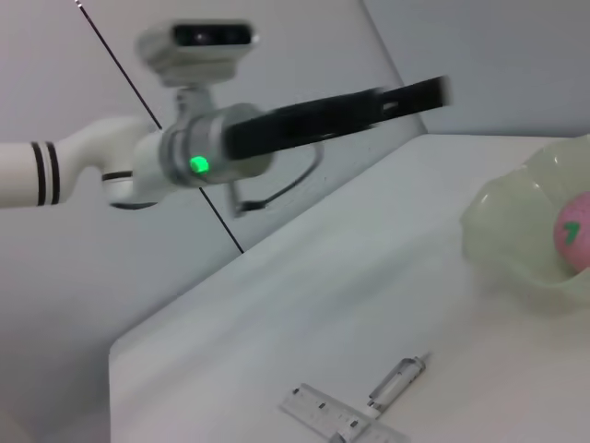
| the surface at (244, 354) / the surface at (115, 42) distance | 17.9 inches. |
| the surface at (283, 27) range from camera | 32.4 inches. |
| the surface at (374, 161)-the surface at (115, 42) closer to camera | The surface at (115, 42). |
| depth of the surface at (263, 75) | 32.6 inches. |
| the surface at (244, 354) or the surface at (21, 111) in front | The surface at (244, 354). |
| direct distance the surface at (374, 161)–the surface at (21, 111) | 20.4 inches. |
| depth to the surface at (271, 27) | 32.2 inches. |
